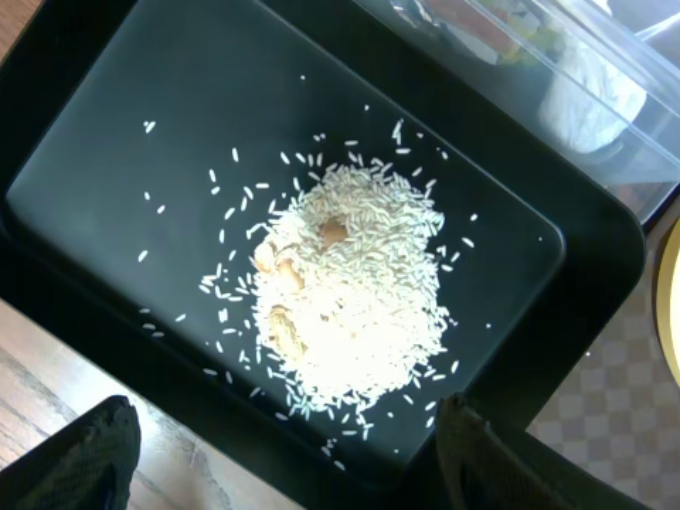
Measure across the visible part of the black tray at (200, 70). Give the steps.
True size ≈ 26.9 cm
Edge pixels: (20, 40), (540, 405)
Size in the image = √((540 − 20)² + (405 − 40)²) = 635 px
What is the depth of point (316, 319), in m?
0.23
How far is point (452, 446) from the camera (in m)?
0.09
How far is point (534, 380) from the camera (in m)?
0.21
